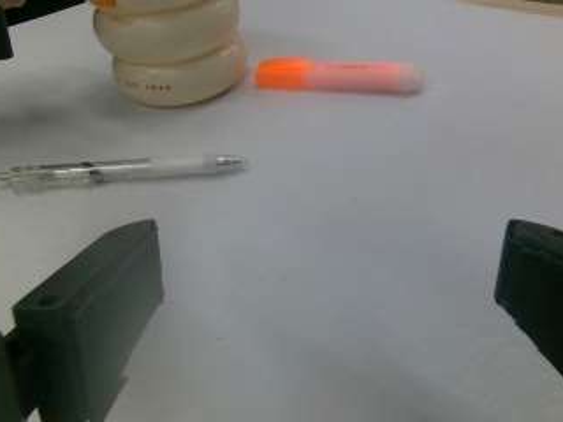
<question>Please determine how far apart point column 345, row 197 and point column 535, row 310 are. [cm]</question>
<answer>~12.0 cm</answer>
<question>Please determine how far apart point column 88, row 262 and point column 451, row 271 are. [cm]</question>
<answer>~13.7 cm</answer>
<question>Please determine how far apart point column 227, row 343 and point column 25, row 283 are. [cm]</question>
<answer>~10.4 cm</answer>
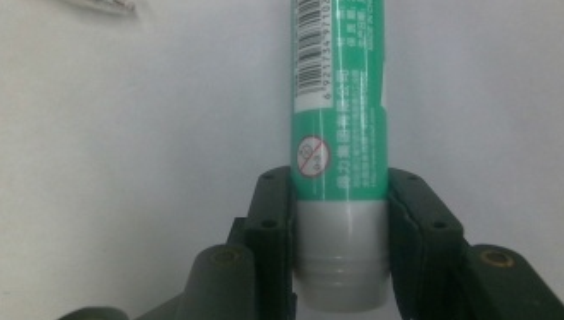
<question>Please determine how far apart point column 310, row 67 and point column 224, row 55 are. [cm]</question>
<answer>~5.8 cm</answer>
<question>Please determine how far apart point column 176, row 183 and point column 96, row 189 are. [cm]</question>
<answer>~2.8 cm</answer>
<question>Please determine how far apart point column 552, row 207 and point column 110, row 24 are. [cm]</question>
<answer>~16.0 cm</answer>
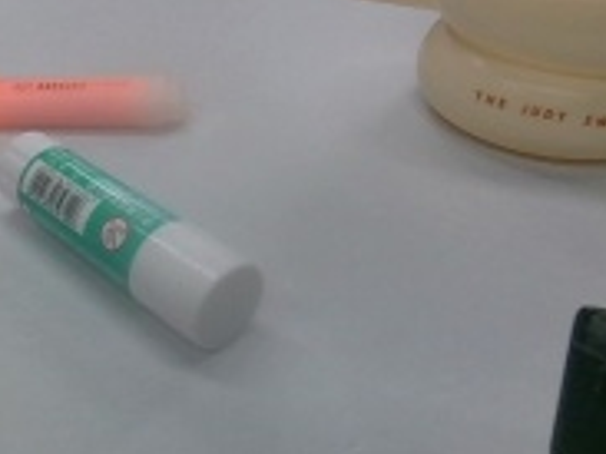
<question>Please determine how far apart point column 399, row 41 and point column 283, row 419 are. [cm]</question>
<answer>~25.2 cm</answer>
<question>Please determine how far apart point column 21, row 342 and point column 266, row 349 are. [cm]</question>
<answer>~6.5 cm</answer>
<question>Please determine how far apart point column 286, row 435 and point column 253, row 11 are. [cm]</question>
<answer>~28.6 cm</answer>
